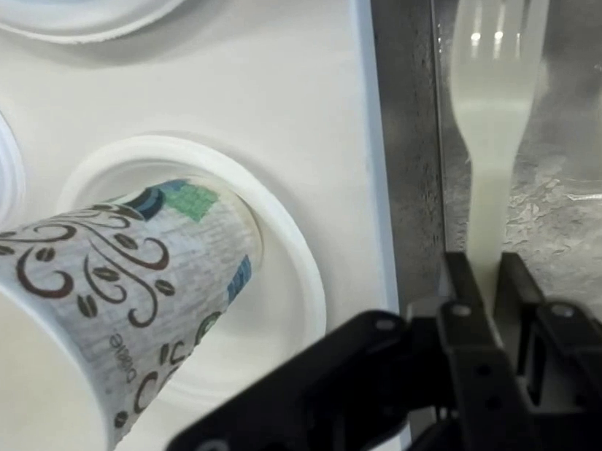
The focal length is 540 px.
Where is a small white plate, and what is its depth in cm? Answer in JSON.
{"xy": [54, 5], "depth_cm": 22.5}
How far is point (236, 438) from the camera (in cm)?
8.6
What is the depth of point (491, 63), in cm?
15.6
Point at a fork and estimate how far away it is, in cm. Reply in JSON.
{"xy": [498, 36], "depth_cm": 15.6}
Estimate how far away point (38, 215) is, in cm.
29.4
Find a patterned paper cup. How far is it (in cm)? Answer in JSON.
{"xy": [67, 306], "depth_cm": 15.4}
